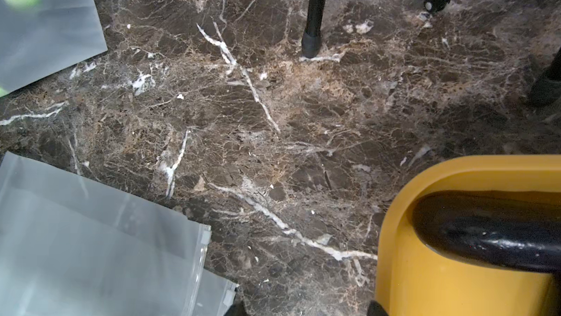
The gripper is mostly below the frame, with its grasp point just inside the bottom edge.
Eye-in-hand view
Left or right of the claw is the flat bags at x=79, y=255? left
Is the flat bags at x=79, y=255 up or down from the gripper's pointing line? down
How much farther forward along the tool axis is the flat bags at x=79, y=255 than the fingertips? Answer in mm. 133 mm
